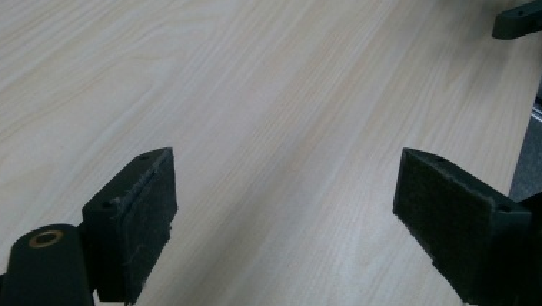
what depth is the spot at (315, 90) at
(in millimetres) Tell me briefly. Relative to the camera, the spot at (315, 90) sits at a depth of 213 mm.
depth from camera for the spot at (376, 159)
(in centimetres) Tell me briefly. In camera coordinates, the spot at (376, 159) has a depth of 20.3 cm.
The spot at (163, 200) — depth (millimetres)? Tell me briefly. The distance from the camera to the spot at (163, 200) is 84 mm.
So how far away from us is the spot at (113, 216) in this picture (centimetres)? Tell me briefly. The spot at (113, 216) appears at a camera distance of 6.3 cm.
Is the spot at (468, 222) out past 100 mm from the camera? no
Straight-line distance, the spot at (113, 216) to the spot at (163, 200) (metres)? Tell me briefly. The straight-line distance between the spot at (113, 216) and the spot at (163, 200) is 0.021 m.
